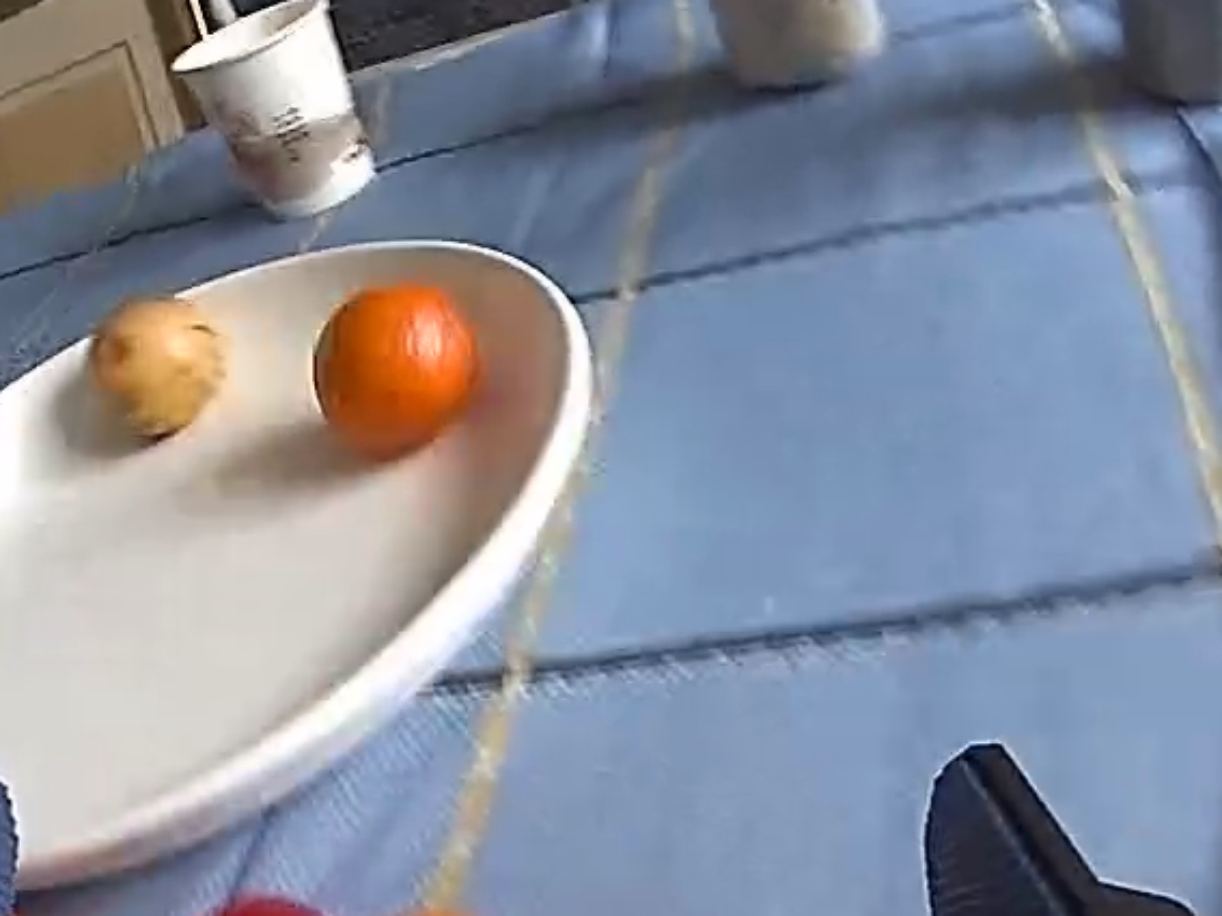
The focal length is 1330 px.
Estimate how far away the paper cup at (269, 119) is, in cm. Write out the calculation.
True size ≈ 5.9 cm
Edges: (225, 140), (349, 84)
Size in pixels = √((349 − 225)² + (140 − 84)²) = 136 px
Distance from the camera = focal length × true size / size in pixels = 1330 × 5.9 / 136 = 57.7 cm
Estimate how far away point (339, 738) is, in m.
0.254
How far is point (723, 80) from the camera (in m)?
0.538
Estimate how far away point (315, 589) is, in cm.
33.8
